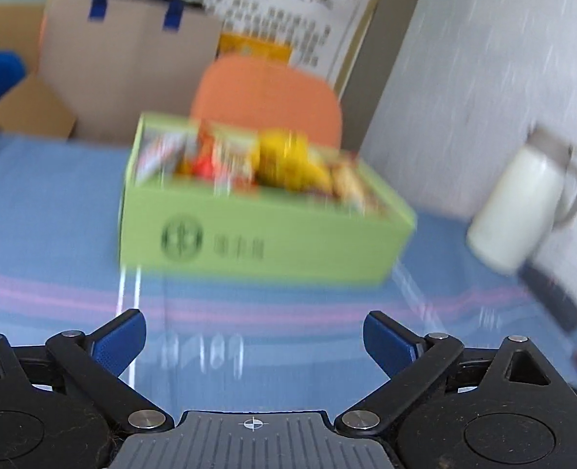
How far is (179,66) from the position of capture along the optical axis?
764mm

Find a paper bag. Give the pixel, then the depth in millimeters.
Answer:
(133, 59), 708 millimeters

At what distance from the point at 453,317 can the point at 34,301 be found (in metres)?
0.439

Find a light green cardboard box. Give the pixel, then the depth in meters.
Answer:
(250, 239), 0.313 meters

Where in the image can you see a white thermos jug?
(528, 200)

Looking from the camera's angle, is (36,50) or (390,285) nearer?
(390,285)

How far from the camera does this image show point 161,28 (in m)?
0.697

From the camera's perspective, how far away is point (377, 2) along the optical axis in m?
0.983

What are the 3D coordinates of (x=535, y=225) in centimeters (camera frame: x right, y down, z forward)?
(43.5, -1.4, 52.9)

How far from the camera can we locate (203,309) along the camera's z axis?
29.1 cm

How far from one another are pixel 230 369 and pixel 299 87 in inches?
27.38

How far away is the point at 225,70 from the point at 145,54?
0.660 ft

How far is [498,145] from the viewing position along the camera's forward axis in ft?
2.360

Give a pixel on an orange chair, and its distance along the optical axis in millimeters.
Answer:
[269,93], 764 millimeters

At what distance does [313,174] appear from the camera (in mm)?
367

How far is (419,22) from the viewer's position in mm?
986

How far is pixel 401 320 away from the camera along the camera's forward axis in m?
0.371

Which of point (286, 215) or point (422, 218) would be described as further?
point (422, 218)

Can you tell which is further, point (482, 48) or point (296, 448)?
point (482, 48)

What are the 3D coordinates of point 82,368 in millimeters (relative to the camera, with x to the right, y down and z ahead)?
(-46, 31, 69)

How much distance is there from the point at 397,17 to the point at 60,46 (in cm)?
100.9
